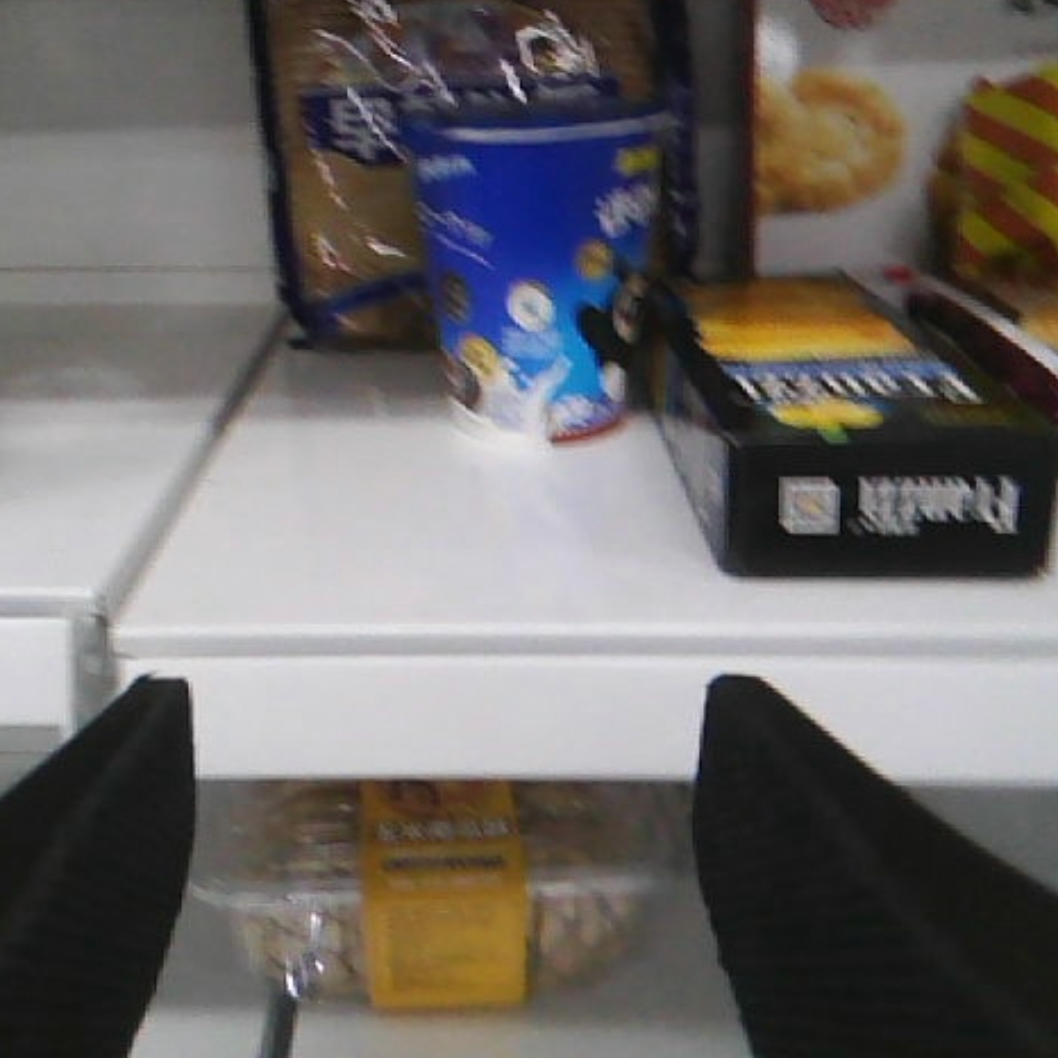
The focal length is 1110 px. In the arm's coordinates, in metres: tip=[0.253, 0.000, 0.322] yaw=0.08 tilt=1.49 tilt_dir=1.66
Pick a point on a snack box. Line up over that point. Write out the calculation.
Snack box: pixel (838, 443)
Spot straight below the gripper: below the picture
Gap right in the picture ≈ 0.100 m
Gap up in the picture ≈ 0.166 m
Picture right, in the arm's axes = (cos(yaw), sin(yaw)) = (cos(0.08), sin(0.08)) = (0.997, 0.080)
Picture up, in the arm's axes = (-sin(yaw), cos(yaw)) = (-0.080, 0.997)
Move = gap right * picture right + gap up * picture up = 0.100 * (0.997, 0.080) + 0.166 * (-0.080, 0.997) = (0.086, 0.174) m
New position = tip + move = (0.253, 0.000) + (0.086, 0.174) = (0.339, 0.174) m
Length of the move = sqrt(0.086^2 + 0.174^2) = 0.194 m
Lined up before moving (within 0.02 m)? 0.194 >= 0.02, so no
